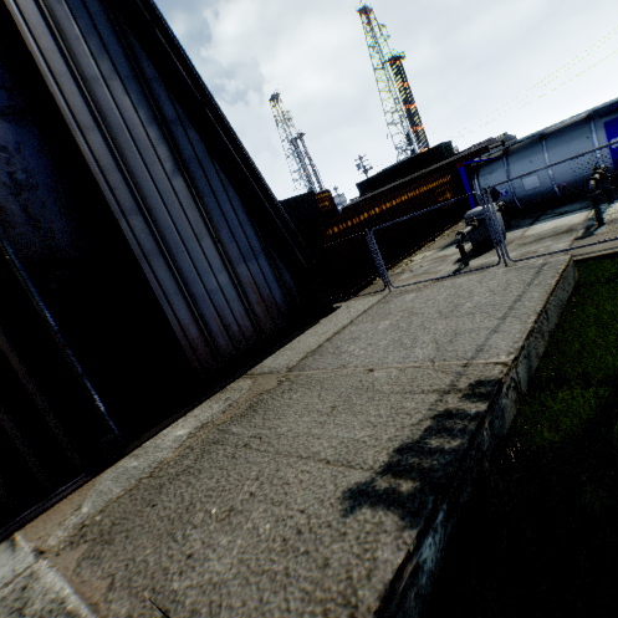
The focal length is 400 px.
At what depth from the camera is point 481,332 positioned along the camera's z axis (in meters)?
5.84

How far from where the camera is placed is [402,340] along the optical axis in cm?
695

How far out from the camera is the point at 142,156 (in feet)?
28.3

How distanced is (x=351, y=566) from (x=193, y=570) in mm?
1601

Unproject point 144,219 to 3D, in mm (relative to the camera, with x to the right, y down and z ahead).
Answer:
(-3342, -1839, 8473)

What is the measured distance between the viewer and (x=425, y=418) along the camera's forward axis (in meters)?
4.35

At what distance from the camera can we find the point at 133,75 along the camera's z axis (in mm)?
8779

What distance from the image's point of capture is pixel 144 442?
24.5ft

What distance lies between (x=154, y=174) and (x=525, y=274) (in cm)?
793

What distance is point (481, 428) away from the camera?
12.9 ft

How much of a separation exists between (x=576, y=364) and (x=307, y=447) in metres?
3.52

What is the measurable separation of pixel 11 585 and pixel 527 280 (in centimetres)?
864

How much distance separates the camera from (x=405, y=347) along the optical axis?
6549mm

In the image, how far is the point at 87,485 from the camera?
6.71 meters

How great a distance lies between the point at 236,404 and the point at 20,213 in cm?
488

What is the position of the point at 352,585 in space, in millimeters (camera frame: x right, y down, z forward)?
(318, 1955, 2800)

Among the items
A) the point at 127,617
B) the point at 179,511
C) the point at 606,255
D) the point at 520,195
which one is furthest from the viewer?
the point at 520,195

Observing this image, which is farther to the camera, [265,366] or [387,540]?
[265,366]

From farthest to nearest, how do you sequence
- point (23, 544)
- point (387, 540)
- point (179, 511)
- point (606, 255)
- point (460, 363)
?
point (606, 255) > point (23, 544) > point (460, 363) > point (179, 511) > point (387, 540)

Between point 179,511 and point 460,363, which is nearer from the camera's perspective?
point 179,511

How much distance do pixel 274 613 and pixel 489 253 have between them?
39.8ft

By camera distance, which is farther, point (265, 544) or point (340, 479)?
point (340, 479)

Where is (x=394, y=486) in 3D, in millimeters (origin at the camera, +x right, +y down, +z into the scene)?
(786, 1607, 3543)
